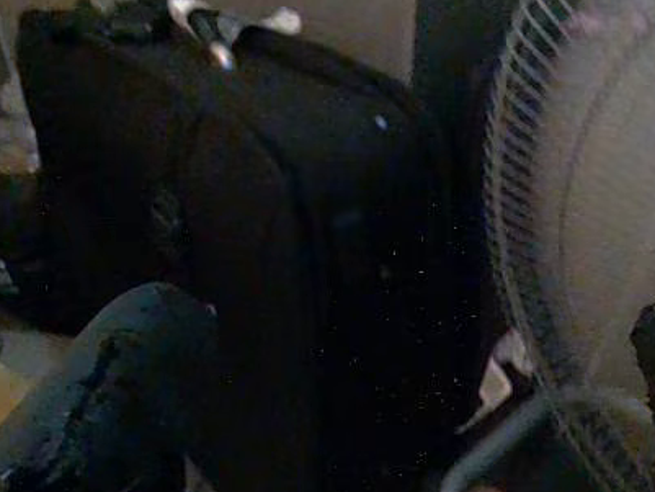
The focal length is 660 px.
From the viewpoint of this photo, the spot at (221, 90) is 63.9 cm away.
The estimated depth of the spot at (639, 291) from the camera is 33.2 cm.
The distance between the lens and the spot at (601, 219) is 34.1 cm.
The spot at (177, 429) appears at a camera distance of 7.9 cm.
As the crow flies, the spot at (644, 208) to the spot at (200, 80) is 46.6 cm.
